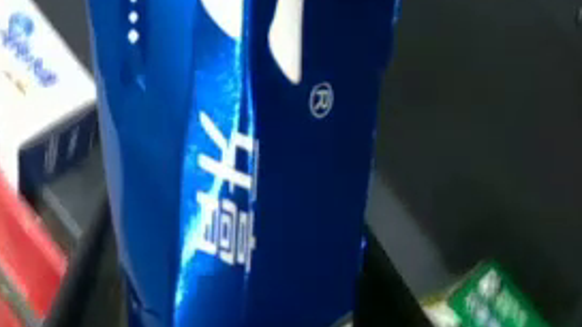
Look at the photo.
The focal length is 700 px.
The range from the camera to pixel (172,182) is 6.6cm.
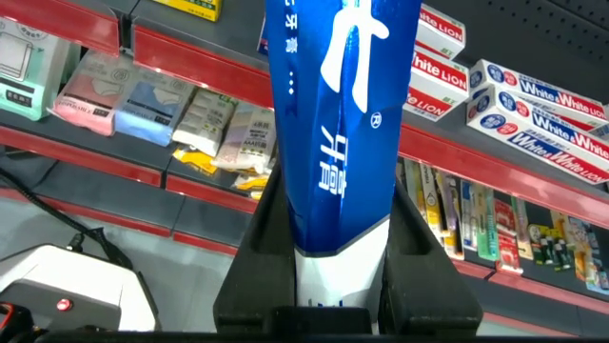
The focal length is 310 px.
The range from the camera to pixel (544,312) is 119.3cm.
